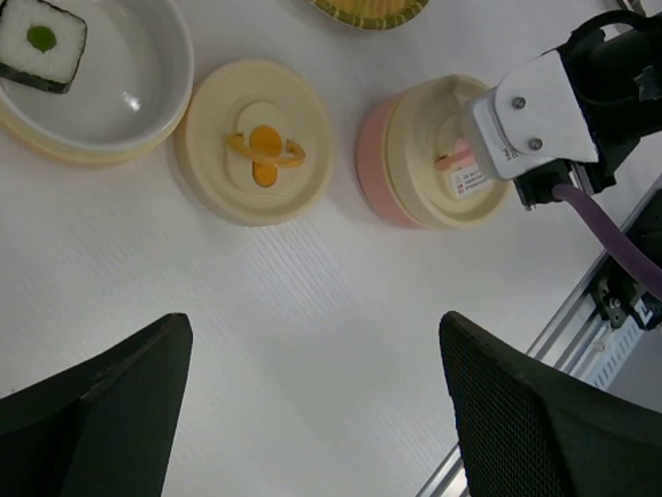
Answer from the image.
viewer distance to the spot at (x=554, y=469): 79 mm.
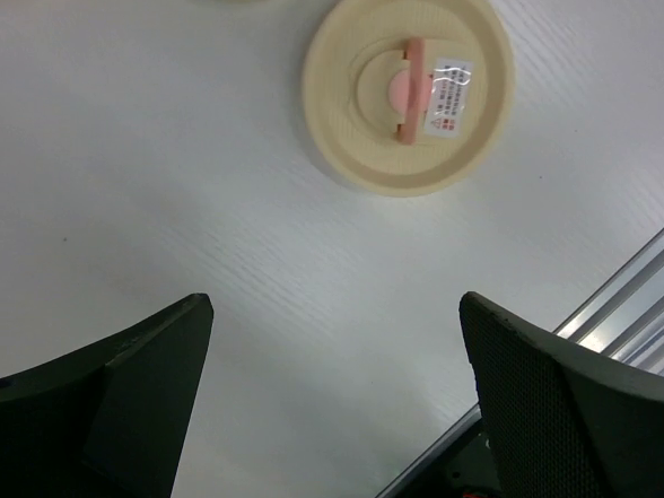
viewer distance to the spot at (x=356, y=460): 344 mm.
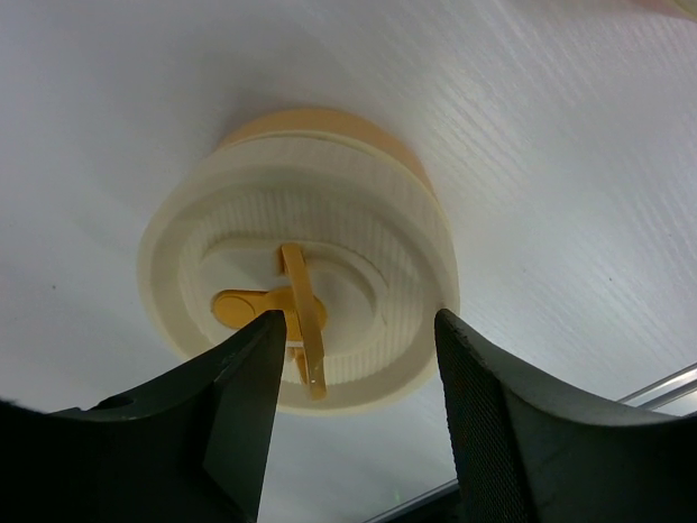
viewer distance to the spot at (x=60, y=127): 187 mm.
